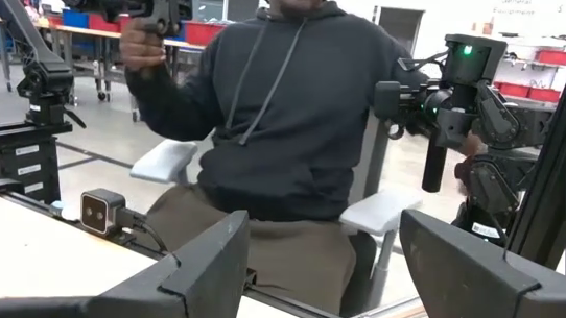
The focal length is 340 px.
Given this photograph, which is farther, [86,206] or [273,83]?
[273,83]

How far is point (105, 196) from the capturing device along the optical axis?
1.360 feet

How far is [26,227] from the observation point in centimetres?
42.1

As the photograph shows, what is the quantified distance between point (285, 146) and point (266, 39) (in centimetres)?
19.7

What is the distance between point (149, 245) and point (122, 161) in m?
2.798

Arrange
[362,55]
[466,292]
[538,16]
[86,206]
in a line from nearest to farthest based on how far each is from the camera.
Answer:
1. [466,292]
2. [86,206]
3. [362,55]
4. [538,16]

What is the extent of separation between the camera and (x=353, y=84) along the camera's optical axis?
58.1cm

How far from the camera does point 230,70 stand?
62.8 centimetres

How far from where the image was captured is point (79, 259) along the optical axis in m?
0.377

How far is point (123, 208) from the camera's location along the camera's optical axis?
1.385ft

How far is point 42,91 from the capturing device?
0.750 metres

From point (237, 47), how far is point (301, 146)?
21.9cm

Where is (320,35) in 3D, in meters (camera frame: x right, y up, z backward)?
(0.065, 0.216, -0.592)

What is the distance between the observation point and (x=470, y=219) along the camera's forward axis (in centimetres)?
46.5

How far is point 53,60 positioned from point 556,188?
89.0 cm

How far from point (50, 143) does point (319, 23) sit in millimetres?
653

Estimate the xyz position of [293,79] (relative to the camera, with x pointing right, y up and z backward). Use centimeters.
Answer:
(2.0, 13.8, -59.2)

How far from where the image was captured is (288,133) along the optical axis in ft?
1.969

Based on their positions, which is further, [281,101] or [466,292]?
[281,101]

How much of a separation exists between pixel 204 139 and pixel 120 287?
63.9 cm

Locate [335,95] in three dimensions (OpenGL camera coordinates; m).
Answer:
(0.091, 0.109, -0.579)

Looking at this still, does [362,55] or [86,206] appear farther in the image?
[362,55]

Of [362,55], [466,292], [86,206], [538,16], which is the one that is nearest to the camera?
[466,292]
